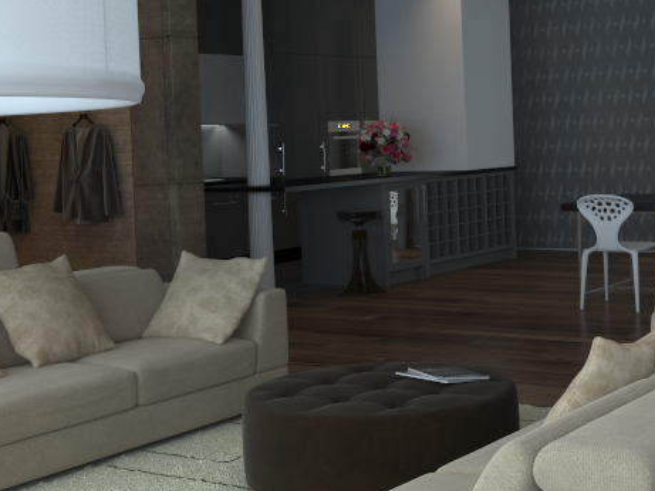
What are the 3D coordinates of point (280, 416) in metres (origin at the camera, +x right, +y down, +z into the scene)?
(-0.16, 0.60, 4.51)

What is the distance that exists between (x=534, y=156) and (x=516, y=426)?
8.94 m

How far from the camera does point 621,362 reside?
10.3ft

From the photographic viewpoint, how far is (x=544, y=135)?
43.5 ft

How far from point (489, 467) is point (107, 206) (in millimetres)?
6799

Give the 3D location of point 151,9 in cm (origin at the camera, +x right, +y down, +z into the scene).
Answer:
(-120, -162, 870)

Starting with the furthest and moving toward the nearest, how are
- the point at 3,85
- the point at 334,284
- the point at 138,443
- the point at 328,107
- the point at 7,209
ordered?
1. the point at 328,107
2. the point at 334,284
3. the point at 7,209
4. the point at 138,443
5. the point at 3,85

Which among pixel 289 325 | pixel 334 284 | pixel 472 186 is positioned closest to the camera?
pixel 289 325

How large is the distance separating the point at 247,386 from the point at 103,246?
144 inches

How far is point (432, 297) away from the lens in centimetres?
1002

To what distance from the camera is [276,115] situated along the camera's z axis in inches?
516

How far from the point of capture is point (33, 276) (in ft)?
18.5

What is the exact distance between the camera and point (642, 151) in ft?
41.3

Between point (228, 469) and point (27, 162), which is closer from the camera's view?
point (228, 469)

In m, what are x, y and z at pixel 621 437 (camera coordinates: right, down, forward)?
(0.59, 0.39, 2.51)

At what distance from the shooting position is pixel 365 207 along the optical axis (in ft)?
35.7

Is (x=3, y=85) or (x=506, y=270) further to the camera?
(x=506, y=270)

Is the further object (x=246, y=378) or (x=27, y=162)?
(x=27, y=162)

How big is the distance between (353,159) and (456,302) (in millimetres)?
4804

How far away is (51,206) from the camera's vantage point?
9.64m

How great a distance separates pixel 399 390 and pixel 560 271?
22.4ft

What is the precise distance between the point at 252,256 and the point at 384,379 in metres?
5.27

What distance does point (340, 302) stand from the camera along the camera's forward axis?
32.6ft
